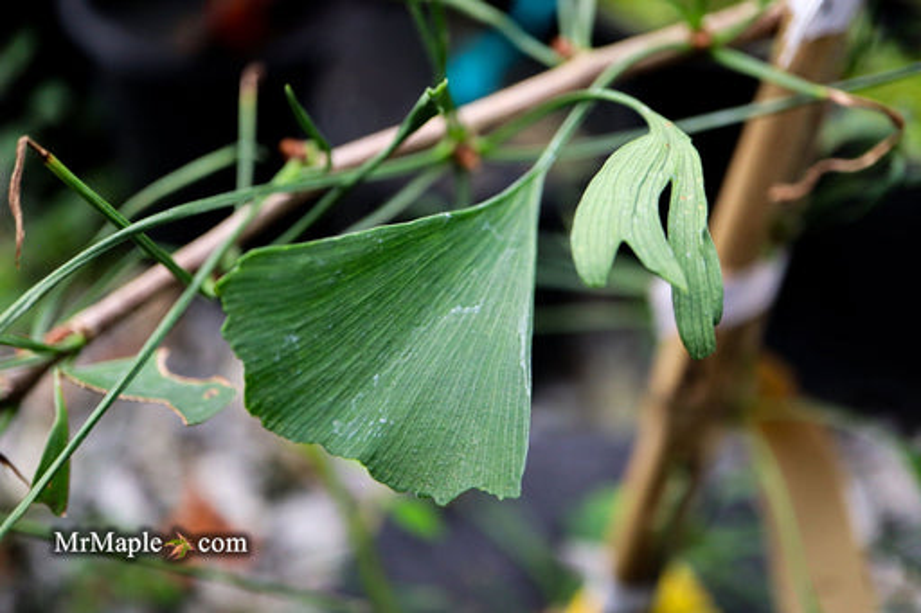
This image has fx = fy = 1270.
1. Which is more close to camera, the white plant tie at (736, 295) or the curled ginkgo leaf at (644, 232)? Reply in plain English.
Closer: the curled ginkgo leaf
2. depth of point (398, 329)
Reply in plain English.
That's 20.7 centimeters.
3. Length of the straight line joining the white plant tie at (736, 295) and the curled ginkgo leaf at (644, 232)? Reply in plain English.
I'd say 14.1 centimeters.
4. So how far away from us is the damaged leaf with holes at (159, 387) in this picture? Reply in plain English.
23.3 centimeters, roughly.
5. Need the closer of point (396, 382) and point (688, 425) to the camera. Reply in plain English.
That would be point (396, 382).
6. Tell me the distance from the camera to point (418, 283). Reply in plain English.
21.1 centimeters, roughly.
7. What is the Euclidean distance between the damaged leaf with holes at (159, 387) and point (398, 329)? Reply in plain English.
They're about 5.3 centimeters apart.
8. If I drew a straight line from point (688, 425) to point (396, 382), how long would it be? Reply in plain English.
Around 16.9 centimeters.
